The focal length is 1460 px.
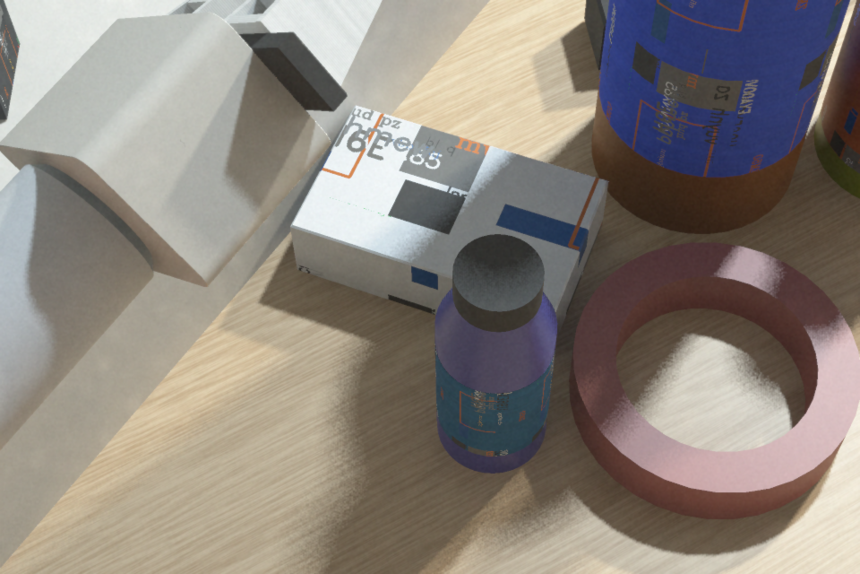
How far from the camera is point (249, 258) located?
23.46 inches

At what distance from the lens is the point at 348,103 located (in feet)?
1.99

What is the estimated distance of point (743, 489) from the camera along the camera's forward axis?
52.6 centimetres

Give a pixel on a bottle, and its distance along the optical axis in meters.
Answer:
(494,355), 0.488 meters

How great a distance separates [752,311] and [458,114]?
0.16 metres

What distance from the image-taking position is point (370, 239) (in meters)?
0.58

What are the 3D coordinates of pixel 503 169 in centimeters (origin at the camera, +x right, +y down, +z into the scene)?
(3.0, -4.8, 59.3)

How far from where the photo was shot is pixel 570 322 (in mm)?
592

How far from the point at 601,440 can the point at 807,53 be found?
0.16 m

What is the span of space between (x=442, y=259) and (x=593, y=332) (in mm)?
65

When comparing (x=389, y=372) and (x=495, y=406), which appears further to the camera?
(x=389, y=372)

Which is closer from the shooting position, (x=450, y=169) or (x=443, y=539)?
(x=443, y=539)

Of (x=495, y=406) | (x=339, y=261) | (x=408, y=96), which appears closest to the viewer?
(x=495, y=406)

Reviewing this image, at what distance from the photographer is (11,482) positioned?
1.693 feet

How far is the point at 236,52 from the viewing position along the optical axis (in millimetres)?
337

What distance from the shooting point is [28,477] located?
52.5 centimetres

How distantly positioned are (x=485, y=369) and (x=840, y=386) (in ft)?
0.48

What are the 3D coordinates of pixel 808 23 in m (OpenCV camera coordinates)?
(0.132, -0.092, 0.512)
